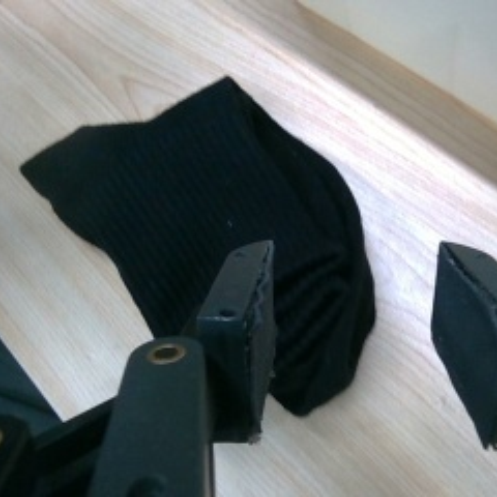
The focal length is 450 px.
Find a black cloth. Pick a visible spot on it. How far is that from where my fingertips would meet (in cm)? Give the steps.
Where the fingertips would meet: at (351, 274), depth: about 11.2 cm
Black cloth: at (193, 183), depth: about 18.5 cm
Ahead = object depth - fingertip depth = 18.5 - 11.2 = 7.3 cm
Right of the fingertips: about -5.9 cm
Down from the fingertips: about -3.3 cm
Distance = sqrt(ahead^2 + right^2 + down^2) = sqrt(7.3^2 + (-5.9)^2 + (-3.3)^2) = 9.9 cm
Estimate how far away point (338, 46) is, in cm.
21.4
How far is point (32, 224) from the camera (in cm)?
21.7
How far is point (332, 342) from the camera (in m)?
0.17
